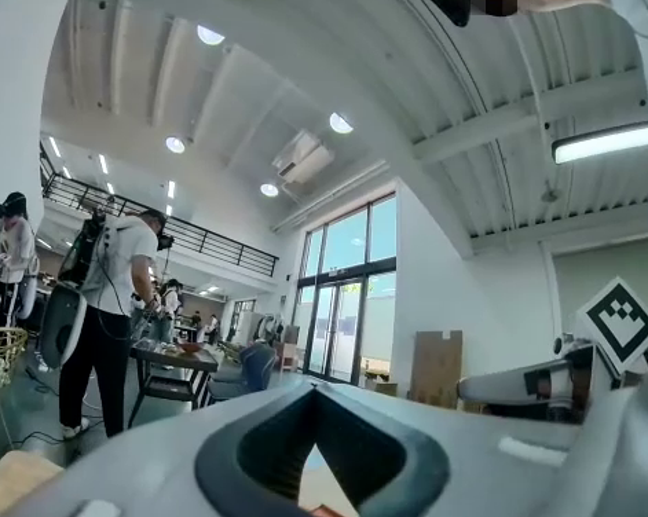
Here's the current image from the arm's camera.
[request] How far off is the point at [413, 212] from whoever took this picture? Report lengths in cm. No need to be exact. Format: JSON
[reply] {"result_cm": 375}
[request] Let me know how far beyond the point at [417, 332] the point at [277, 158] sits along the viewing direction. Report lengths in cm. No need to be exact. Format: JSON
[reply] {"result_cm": 241}
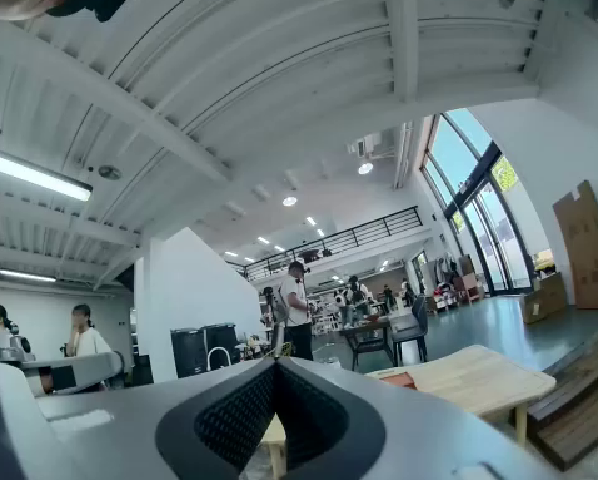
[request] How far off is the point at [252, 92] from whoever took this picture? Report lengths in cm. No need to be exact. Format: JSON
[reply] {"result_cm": 127}
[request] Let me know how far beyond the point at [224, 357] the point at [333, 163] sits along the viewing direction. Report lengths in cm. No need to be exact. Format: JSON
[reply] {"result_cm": 391}
